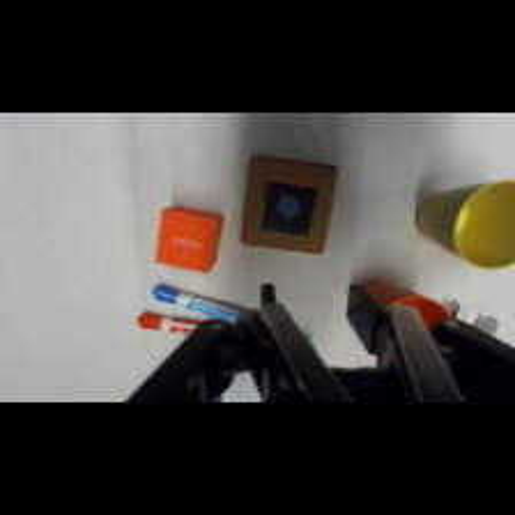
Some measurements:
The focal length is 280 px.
* **the orange cube width estimate:** 5.7 centimeters.
* **closest between the orange cube and the red marker @ x=166, y=323:** The orange cube.
* **more distant: the blue marker @ x=196, y=302 or the block:** The blue marker.
